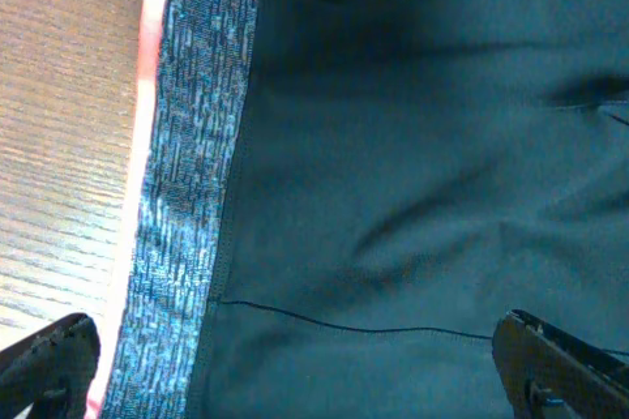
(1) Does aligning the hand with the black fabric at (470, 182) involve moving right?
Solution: yep
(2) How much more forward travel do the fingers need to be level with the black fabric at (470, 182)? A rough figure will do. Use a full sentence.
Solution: The forward distance from the fingertips along the tool axis to the black fabric at (470, 182) is 12 centimetres.
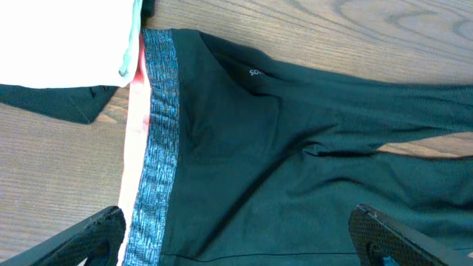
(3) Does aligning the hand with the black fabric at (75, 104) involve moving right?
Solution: nope
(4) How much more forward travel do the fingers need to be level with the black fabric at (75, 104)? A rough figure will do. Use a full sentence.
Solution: The forward distance from the fingertips along the tool axis to the black fabric at (75, 104) is 19 centimetres.
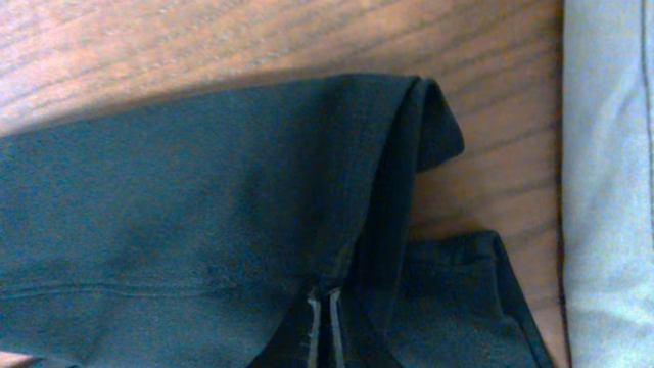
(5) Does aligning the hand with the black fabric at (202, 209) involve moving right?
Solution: nope
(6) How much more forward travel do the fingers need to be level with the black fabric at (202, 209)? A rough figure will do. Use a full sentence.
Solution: The forward distance from the fingertips along the tool axis to the black fabric at (202, 209) is 3 centimetres.
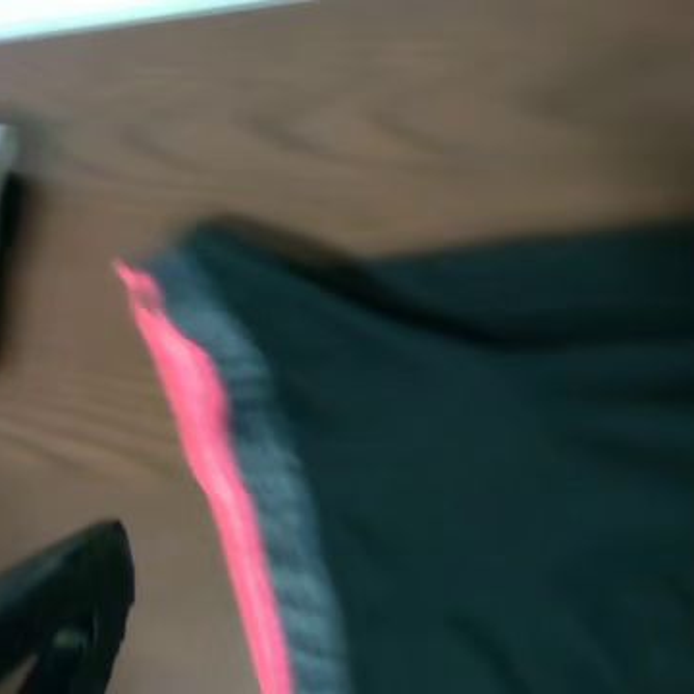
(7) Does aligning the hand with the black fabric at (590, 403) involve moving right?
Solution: yep
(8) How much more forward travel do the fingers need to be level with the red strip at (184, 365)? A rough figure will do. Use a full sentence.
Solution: The forward distance from the fingertips along the tool axis to the red strip at (184, 365) is 29 centimetres.
